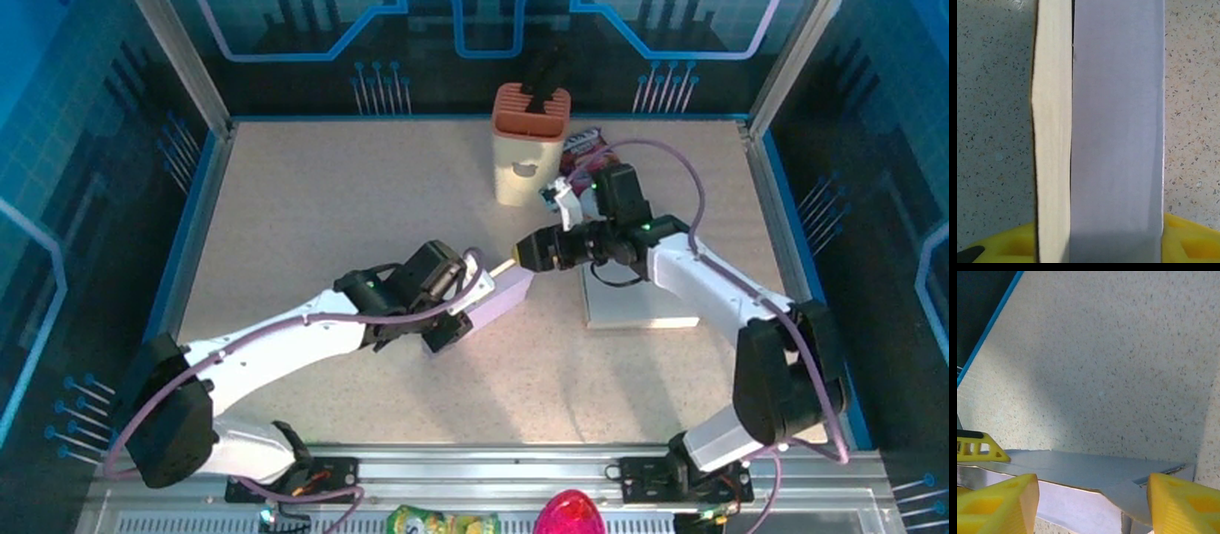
Input: Looking at this photo, what's the depth of the point at (1218, 244)? In inches, please.
Output: 2.4
Input: Looking at this photo, what's the depth of the point at (987, 244)? In inches, please.
Output: 2.6
Input: Looking at this photo, what's the depth of the point at (1113, 136)? In inches, please.
Output: 2.7
